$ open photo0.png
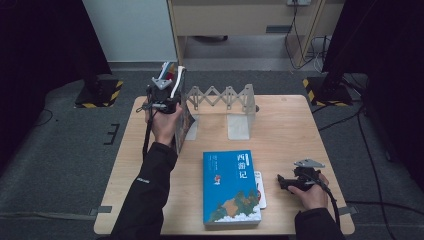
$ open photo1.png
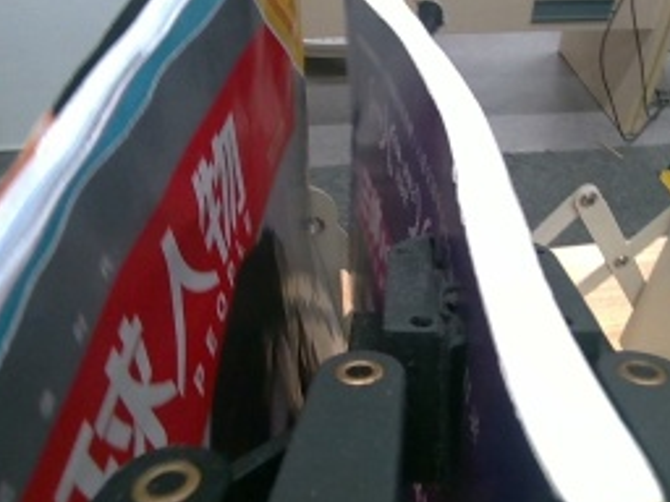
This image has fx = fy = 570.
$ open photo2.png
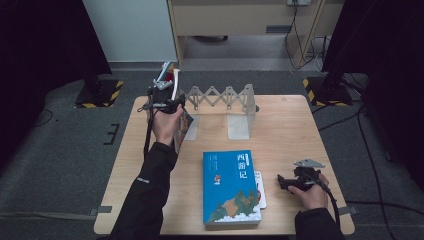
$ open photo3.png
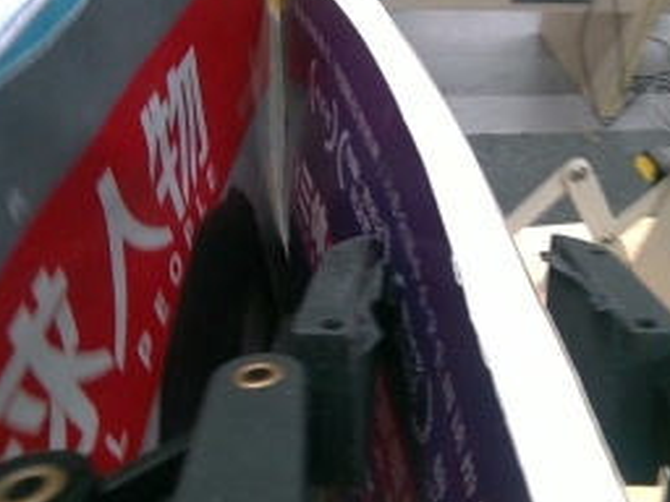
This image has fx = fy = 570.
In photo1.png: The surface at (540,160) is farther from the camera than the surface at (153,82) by 1.51 m.
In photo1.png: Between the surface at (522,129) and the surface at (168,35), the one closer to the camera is the surface at (168,35).
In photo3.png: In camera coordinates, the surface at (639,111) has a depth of 1.73 m.
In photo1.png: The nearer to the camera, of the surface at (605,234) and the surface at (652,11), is the surface at (605,234).
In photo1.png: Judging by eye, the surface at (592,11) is 1.39 m from the camera.
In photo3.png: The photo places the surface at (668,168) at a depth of 1.48 m.
